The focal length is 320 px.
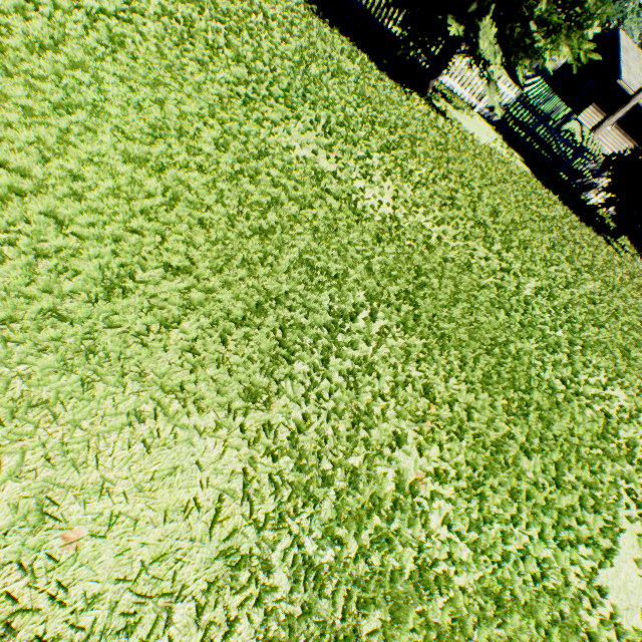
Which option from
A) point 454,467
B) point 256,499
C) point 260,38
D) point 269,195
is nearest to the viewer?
point 256,499

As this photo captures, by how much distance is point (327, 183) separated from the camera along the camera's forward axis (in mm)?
4367

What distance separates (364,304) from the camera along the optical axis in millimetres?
3410

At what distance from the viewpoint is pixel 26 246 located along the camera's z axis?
2.10 m

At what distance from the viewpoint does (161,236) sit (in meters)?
2.69

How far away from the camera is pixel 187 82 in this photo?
13.0 feet

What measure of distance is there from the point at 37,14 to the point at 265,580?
18.2 feet

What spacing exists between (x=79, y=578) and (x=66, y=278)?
1743 millimetres

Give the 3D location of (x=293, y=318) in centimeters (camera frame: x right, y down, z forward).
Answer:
(-25, -2, 289)

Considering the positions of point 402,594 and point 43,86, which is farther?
point 43,86

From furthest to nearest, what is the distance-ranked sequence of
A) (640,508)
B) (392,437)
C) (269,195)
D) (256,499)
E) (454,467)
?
1. (640,508)
2. (269,195)
3. (454,467)
4. (392,437)
5. (256,499)

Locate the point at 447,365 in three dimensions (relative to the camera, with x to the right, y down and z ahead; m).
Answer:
(1.45, 0.51, 3.67)

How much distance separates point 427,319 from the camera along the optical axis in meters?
3.88

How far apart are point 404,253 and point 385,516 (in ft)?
10.5

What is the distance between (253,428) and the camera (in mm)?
2260

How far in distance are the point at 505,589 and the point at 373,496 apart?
1.32m

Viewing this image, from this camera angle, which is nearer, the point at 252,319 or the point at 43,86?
the point at 252,319

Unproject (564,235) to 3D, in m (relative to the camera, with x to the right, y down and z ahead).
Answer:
(6.92, -2.44, 9.12)

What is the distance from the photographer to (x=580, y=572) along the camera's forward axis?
3.03m

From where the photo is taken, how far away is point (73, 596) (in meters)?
1.48

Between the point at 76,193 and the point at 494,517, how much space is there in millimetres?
4365

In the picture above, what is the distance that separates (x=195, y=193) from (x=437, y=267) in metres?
3.28

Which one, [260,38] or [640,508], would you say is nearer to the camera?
[640,508]
